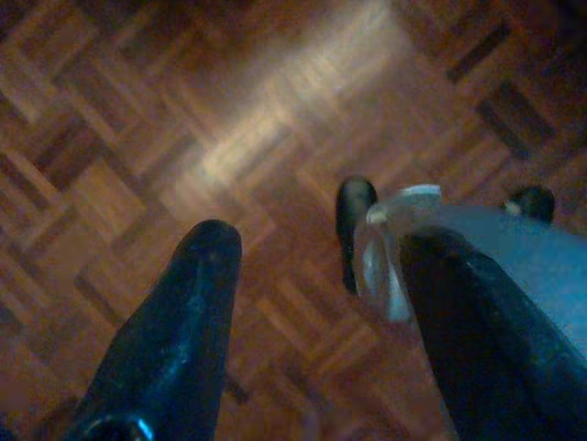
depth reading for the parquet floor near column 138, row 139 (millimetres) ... 647
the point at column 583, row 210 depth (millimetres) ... 625
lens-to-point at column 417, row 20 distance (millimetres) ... 610
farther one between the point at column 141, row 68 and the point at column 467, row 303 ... point at column 141, row 68
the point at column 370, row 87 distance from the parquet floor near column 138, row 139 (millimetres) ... 405
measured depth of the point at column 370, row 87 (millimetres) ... 621
